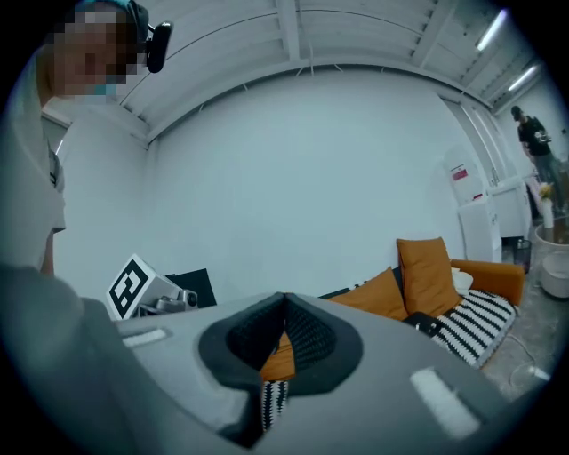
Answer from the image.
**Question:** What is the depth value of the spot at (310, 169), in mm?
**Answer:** 892 mm

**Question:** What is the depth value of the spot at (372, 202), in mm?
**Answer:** 819 mm

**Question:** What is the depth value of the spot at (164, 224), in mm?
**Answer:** 1019 mm

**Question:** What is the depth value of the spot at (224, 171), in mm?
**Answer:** 980 mm

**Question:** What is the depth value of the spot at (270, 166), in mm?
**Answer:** 931 mm

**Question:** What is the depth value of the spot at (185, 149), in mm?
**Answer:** 1083 mm

